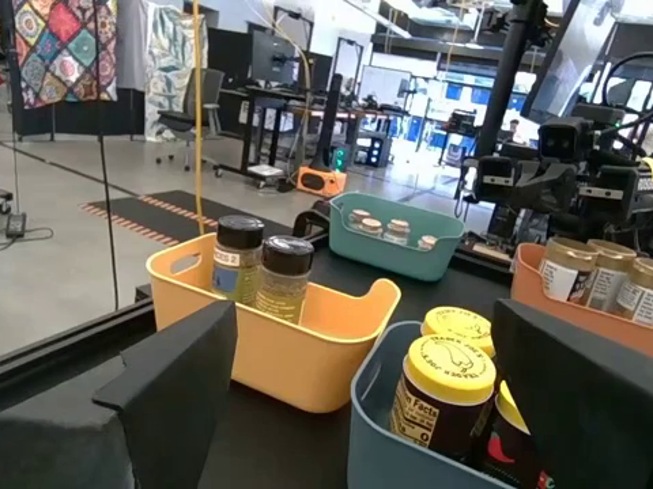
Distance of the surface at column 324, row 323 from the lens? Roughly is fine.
Maybe 18 inches.
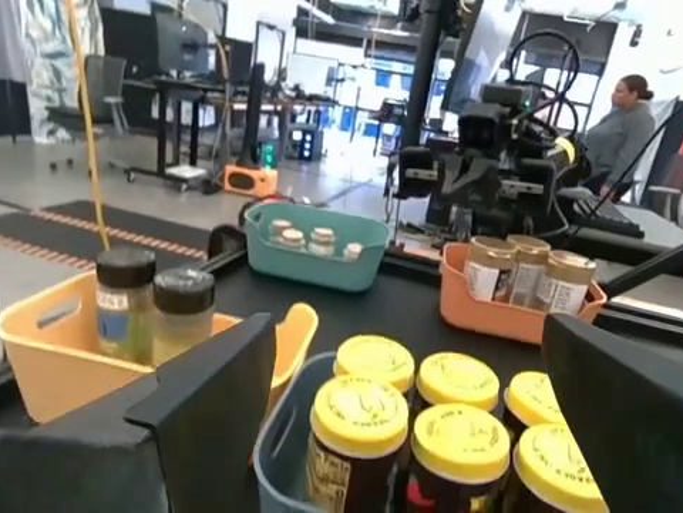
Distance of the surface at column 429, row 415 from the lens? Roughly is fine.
Maybe 10 inches.
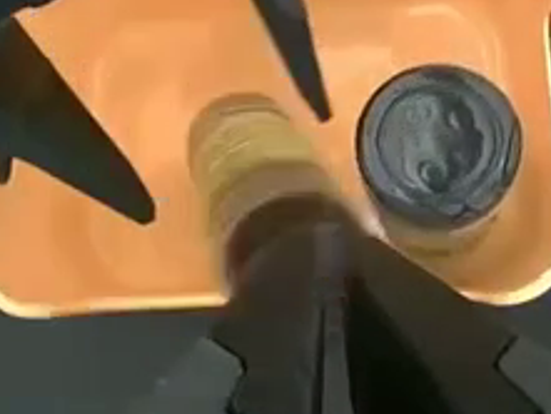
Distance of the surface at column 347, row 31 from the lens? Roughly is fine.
Maybe 13 inches.
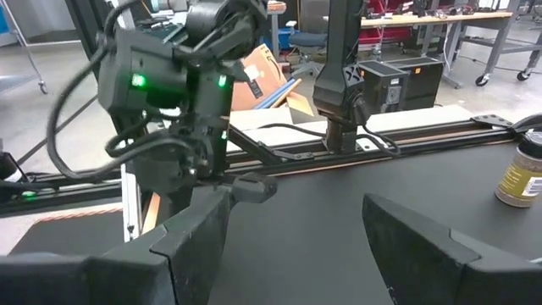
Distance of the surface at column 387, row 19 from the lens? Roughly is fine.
Maybe 109 inches.
